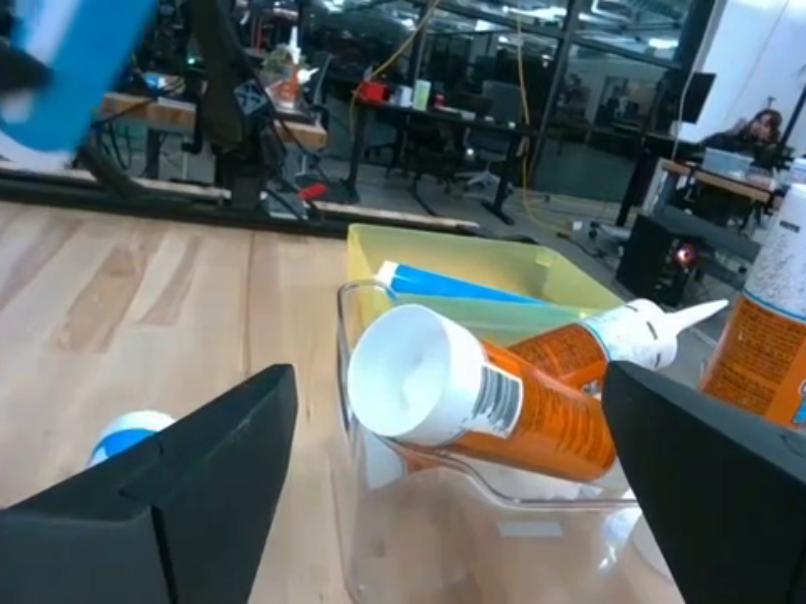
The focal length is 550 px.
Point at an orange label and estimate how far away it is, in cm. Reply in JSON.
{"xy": [556, 445], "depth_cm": 22.5}
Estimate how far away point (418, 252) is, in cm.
62.7
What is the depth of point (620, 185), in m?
4.949
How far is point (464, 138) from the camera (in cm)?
455.4
